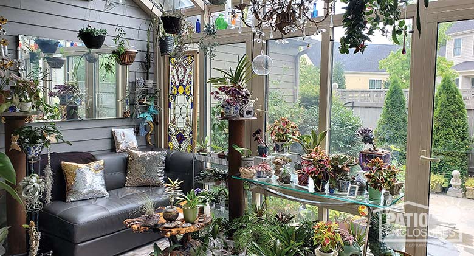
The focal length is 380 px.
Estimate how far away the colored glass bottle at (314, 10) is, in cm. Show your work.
Edge pixels: (315, 2), (314, 17)
Actual size ≈ 14.7 cm
Apparent size = √((315 − 314)² + (17 − 2)²) = 15 px
Depth = focal length × actual size / apparent size = 380 × 14.7 / 15 = 372.4 cm
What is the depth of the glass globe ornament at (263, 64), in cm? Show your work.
Edge pixels: (262, 53), (262, 75)
Actual size ≈ 18.0 cm
Apparent size = 75 − 53 = 22 px
Depth = focal length × actual size / apparent size = 380 × 18.0 / 22 = 310.9 cm
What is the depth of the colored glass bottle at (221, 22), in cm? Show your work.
Edge pixels: (221, 13), (221, 29)
Actual size ≈ 17.8 cm
Apparent size = 29 − 13 = 16 px
Depth = focal length × actual size / apparent size = 380 × 17.8 / 16 = 422.8 cm
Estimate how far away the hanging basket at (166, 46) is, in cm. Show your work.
Edge pixels: (166, 36), (166, 54)
Actual size ≈ 22.1 cm
Apparent size = 54 − 36 = 18 px
Depth = focal length × actual size / apparent size = 380 × 22.1 / 18 = 466.6 cm
